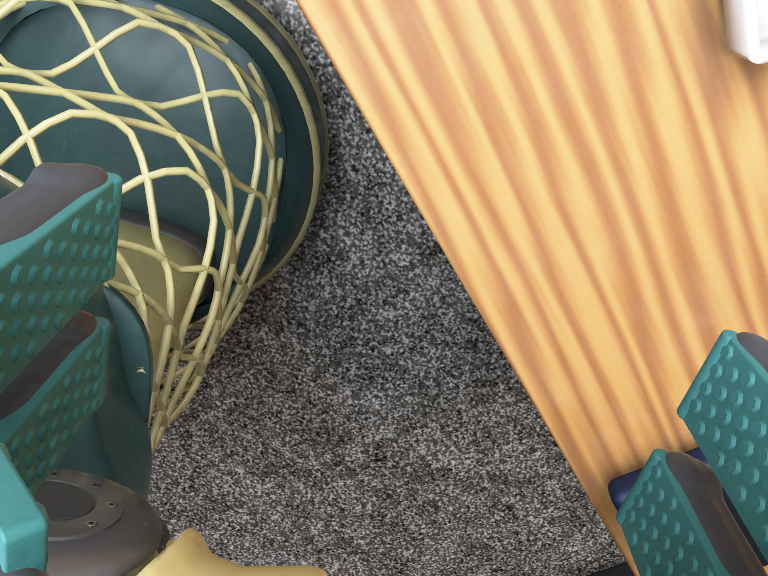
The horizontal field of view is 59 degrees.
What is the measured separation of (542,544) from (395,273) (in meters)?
0.820

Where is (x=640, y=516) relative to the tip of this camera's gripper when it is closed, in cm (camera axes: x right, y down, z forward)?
(5.0, 3.2, 0.6)

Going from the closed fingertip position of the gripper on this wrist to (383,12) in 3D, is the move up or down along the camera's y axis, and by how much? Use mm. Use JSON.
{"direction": "up", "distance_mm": 189}

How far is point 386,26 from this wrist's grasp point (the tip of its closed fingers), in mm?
351

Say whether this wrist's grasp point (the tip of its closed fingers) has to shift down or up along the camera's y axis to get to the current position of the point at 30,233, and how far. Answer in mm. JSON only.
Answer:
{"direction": "up", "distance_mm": 23}

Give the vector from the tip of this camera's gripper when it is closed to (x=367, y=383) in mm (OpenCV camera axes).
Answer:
(-38, 190, 1334)

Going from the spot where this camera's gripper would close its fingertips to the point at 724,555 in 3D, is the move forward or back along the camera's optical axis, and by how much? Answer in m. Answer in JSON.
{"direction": "back", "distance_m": 0.018}

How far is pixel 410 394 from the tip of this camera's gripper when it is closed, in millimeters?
1361

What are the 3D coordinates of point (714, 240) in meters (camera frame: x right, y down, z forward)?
(0.239, -0.034, 0.494)

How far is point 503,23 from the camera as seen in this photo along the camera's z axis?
0.432m

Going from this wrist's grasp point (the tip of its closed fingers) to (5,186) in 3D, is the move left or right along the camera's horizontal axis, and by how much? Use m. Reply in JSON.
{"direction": "left", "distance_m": 0.302}

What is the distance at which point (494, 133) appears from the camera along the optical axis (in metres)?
0.464

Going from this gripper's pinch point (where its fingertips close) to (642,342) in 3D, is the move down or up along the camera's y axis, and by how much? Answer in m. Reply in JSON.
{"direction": "down", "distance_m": 0.028}

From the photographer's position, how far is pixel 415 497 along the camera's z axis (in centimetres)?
161.6

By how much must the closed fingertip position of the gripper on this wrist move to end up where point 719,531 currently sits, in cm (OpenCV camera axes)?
(5.7, 2.8, -1.3)

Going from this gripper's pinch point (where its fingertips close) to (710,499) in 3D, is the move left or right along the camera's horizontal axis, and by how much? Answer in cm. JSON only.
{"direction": "right", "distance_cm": 5.9}

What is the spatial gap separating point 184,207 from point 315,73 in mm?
330

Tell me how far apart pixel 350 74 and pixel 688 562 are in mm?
387

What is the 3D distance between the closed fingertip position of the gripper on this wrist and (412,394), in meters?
1.361

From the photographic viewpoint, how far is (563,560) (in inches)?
66.68
